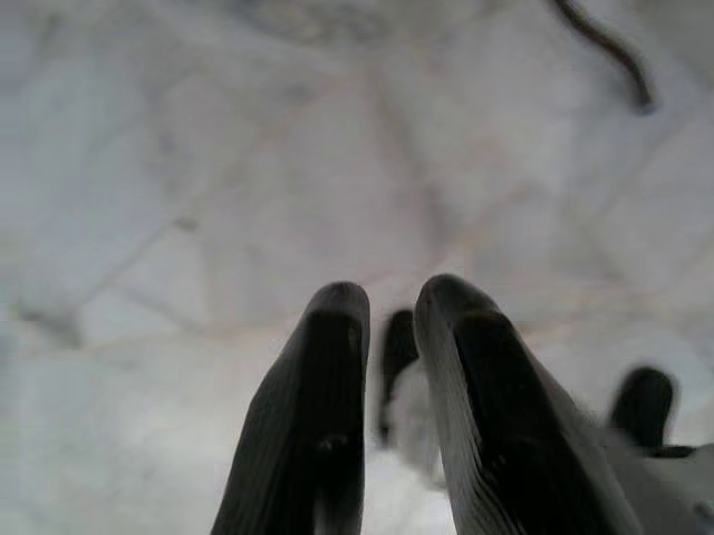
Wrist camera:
What's the camera depth reading for point column 349, row 75? [centimetres] Number only.
Answer:
81.6
Check whether the distance from the camera to point column 10, row 226 exceeds 40 cm.
Answer:
Yes.
Estimate how far from the lens point column 343, row 99 is. [centimetres] Number only.
Answer:
81.0
what depth is point column 538, row 107 at
[centimetres] Number only.
Answer:
80.8
Distance, point column 454, row 17 to point column 343, row 99? [centimetres] Number only.
Answer:
25.9
For this image, determine the depth of point column 654, row 190. [centimetres] Number only.
Answer:
78.0
